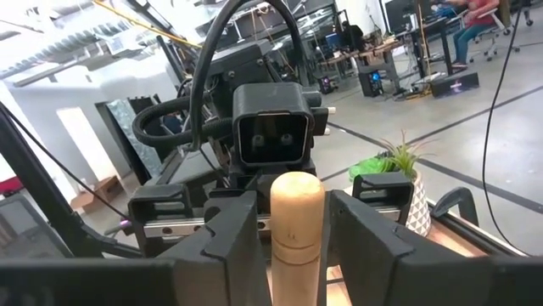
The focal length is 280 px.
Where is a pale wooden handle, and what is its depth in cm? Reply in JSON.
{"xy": [297, 195], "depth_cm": 8.3}
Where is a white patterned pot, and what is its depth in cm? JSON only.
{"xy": [419, 220], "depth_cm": 53.8}
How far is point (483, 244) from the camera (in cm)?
47.5
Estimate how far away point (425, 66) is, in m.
4.63
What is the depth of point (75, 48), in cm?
430.9
